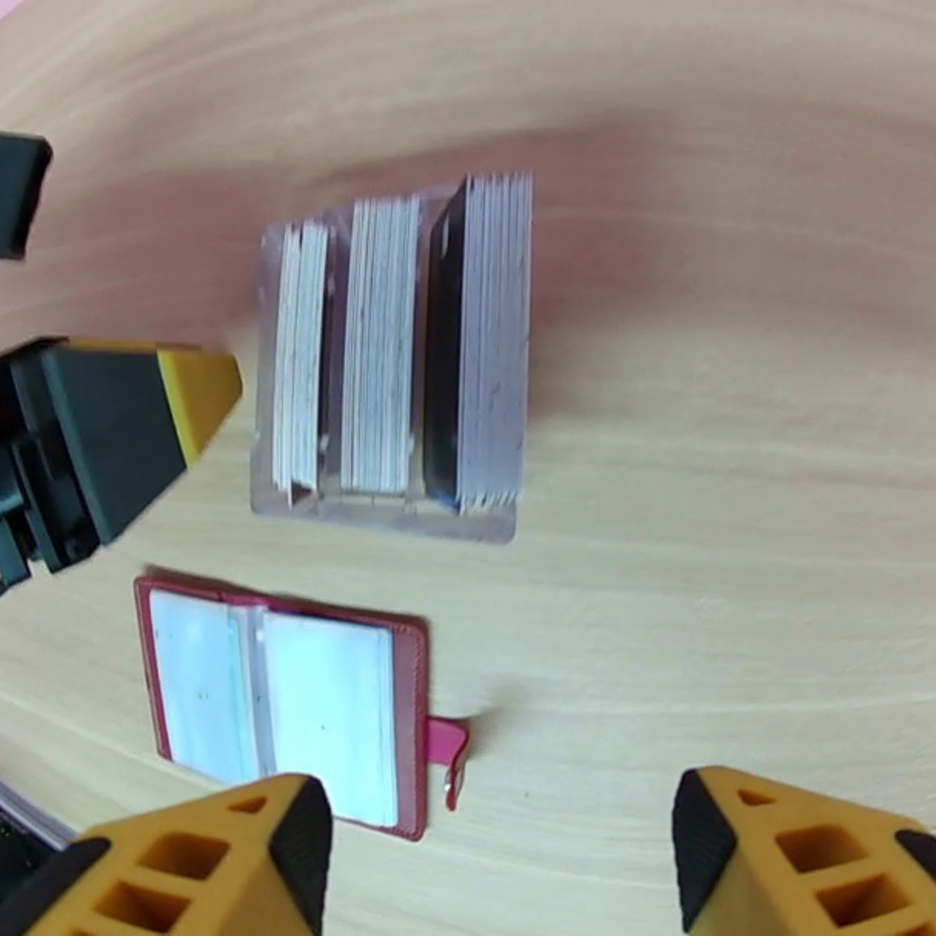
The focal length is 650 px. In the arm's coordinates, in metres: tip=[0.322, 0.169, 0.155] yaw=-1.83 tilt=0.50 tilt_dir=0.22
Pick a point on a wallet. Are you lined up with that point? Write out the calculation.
Wallet: at (265, 687)
Where the gripper would land: (602, 602)
Error right in the picture ≈ -0.146 m
Error up in the picture ≈ -0.047 m
Picture right, in the arm's axes = (cos(yaw), sin(yaw)) = (cos(-1.83), sin(-1.83)) = (-0.256, -0.967)
Picture up, in the arm's axes = (-sin(yaw), cos(yaw)) = (0.967, -0.256)
Move = error right × picture right + error up × picture up = -0.146 × (-0.256, -0.967) + (-0.047) × (0.967, -0.256) = (-0.008, 0.153) m
Target = tip + move = (0.322, 0.169) + (-0.008, 0.153) = (0.314, 0.322) m
Distance to move = √((-0.008)² + 0.153²) = 0.153 m
Lined up (within 0.02 m)? 0.153 ≥ 0.02, so no
